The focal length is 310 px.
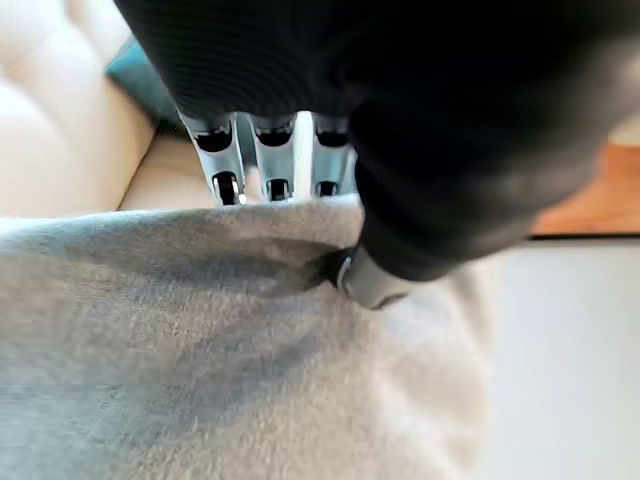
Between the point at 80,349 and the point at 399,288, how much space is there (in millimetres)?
102

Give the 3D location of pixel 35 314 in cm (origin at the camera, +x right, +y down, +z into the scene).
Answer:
(-9.4, 1.8, 10.1)

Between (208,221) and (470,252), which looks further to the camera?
(208,221)

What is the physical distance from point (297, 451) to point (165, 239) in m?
0.083

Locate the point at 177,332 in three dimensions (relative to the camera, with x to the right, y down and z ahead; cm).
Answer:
(-4.9, 2.5, 10.3)

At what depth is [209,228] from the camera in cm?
11.4

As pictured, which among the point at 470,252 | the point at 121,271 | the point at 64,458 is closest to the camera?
the point at 470,252

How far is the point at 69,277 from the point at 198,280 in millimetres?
43

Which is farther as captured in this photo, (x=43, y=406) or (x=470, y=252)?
(x=43, y=406)

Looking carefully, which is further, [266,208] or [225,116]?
[266,208]

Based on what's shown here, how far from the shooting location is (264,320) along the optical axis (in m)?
0.109

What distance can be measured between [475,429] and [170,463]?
10.2 cm

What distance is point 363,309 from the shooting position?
0.112m

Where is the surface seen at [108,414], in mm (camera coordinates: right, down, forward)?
(-65, 47, 94)

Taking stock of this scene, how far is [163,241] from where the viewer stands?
10.9cm

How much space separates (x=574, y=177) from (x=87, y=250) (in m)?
0.135

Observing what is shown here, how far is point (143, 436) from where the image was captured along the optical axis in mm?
92

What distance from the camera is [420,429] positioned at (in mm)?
102

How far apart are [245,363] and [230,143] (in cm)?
8.3

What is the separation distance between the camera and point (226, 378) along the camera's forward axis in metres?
0.101

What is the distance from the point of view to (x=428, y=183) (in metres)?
0.053

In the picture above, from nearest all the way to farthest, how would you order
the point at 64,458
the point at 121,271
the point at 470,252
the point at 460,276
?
the point at 470,252, the point at 64,458, the point at 121,271, the point at 460,276

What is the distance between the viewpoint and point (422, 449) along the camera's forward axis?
0.099m
